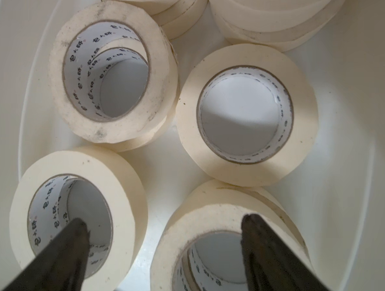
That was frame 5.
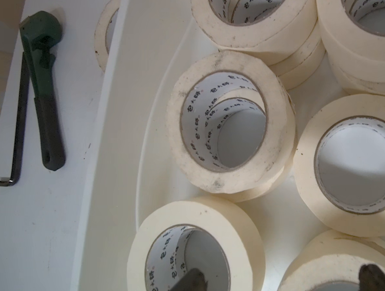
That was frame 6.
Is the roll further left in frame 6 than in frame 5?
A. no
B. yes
A
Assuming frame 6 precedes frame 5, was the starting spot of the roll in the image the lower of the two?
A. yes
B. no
A
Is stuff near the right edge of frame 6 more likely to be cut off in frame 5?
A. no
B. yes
A
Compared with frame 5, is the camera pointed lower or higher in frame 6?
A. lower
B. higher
B
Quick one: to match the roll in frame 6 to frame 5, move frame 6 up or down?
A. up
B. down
A
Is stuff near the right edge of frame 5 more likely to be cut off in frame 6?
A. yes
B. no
A
